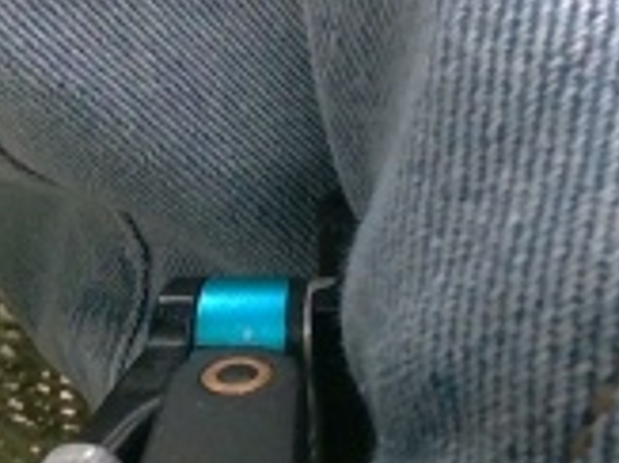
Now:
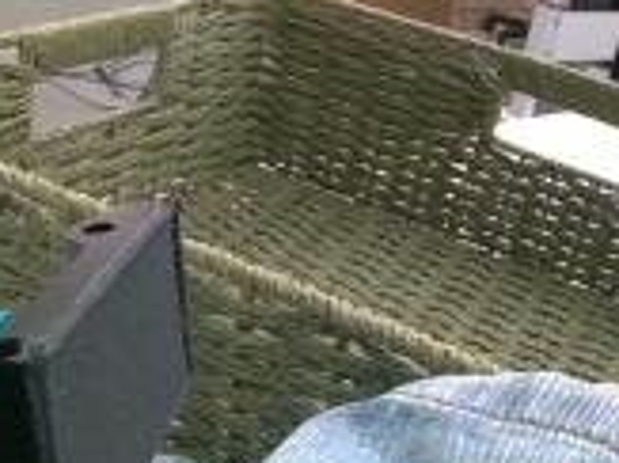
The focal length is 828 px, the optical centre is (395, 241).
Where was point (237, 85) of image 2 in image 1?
out of view
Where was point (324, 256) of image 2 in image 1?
out of view
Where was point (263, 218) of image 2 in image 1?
out of view
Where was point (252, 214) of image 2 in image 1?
out of view
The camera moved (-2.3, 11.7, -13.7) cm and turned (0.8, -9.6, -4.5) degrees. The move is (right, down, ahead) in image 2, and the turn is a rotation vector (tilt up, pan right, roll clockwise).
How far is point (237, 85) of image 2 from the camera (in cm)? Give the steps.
Same point in image 1: out of view, so can't triangulate
Depth by eye ≈ 46.0 cm
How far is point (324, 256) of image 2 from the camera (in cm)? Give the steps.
Same point in image 1: out of view, so can't triangulate
Depth by eye ≈ 42.4 cm
